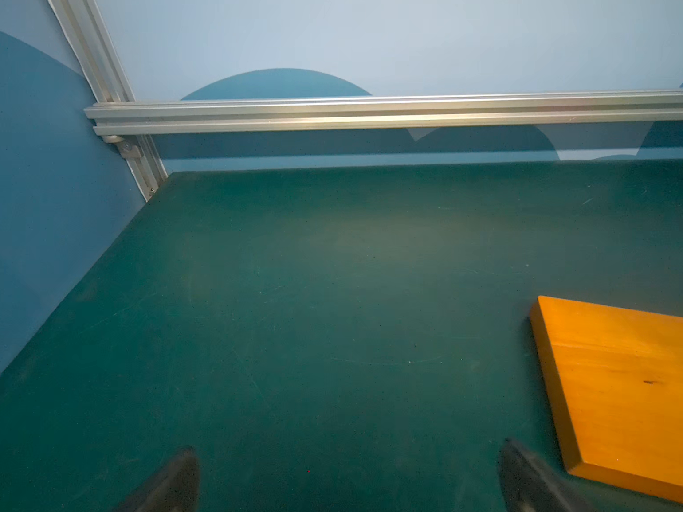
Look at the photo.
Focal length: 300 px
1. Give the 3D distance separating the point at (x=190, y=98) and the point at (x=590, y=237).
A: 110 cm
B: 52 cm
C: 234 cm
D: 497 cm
B
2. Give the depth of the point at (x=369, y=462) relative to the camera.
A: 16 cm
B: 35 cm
A
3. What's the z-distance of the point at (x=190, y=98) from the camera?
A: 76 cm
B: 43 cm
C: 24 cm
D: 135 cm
B
